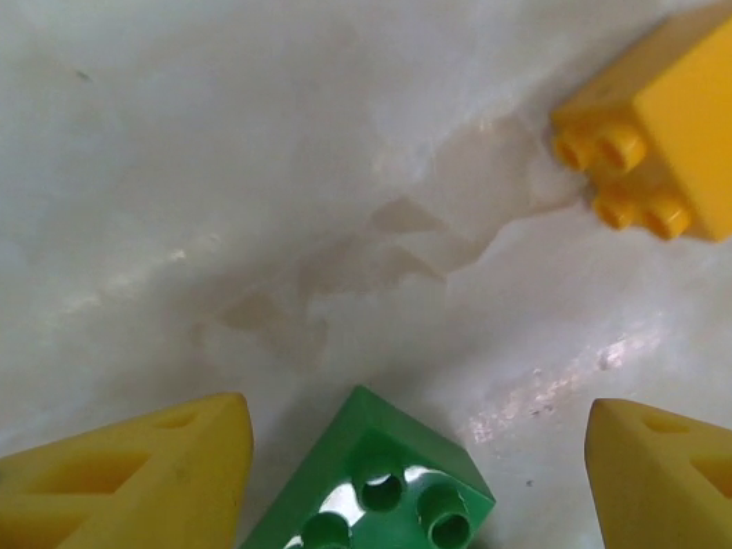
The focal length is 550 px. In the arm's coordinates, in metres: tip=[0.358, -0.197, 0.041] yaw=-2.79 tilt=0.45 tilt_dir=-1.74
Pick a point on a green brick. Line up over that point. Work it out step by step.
Green brick: pixel (376, 484)
Where the gripper would land: (391, 374)
Error right in the image ≈ -0.006 m
Error up in the image ≈ -0.015 m
Image right, in the arm's axes = (cos(yaw), sin(yaw)) = (cos(-2.79), sin(-2.79)) = (-0.939, -0.344)
Image up, in the arm's axes = (-sin(yaw), cos(yaw)) = (0.344, -0.939)
Move = error right · image right + error up · image up = -0.006 · (-0.939, -0.344) + (-0.015) · (0.344, -0.939) = (0.000, 0.016) m
Target = tip + move = (0.358, -0.197) + (0.000, 0.016) = (0.358, -0.181) m
Length of the move = √(0.000² + 0.016²) = 0.016 m
Lined up before moving (within 0.02 m)? 0.016 < 0.02, so yes
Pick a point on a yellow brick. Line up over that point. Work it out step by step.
Yellow brick: pixel (714, 111)
Where the gripper would land: (391, 374)
Error right in the image ≈ 0.050 m
Error up in the image ≈ 0.054 m
Image right, in the arm's axes = (cos(yaw), sin(yaw)) = (cos(-2.79), sin(-2.79)) = (-0.939, -0.344)
Image up, in the arm's axes = (-sin(yaw), cos(yaw)) = (0.344, -0.939)
Move = error right · image right + error up · image up = 0.050 · (-0.939, -0.344) + 0.054 · (0.344, -0.939) = (-0.028, -0.068) m
Target = tip + move = (0.358, -0.197) + (-0.028, -0.068) = (0.330, -0.265) m
Length of the move = √((-0.028)² + (-0.068)²) = 0.074 m
Lined up before moving (within 0.02 m)? 0.074 ≥ 0.02, so no
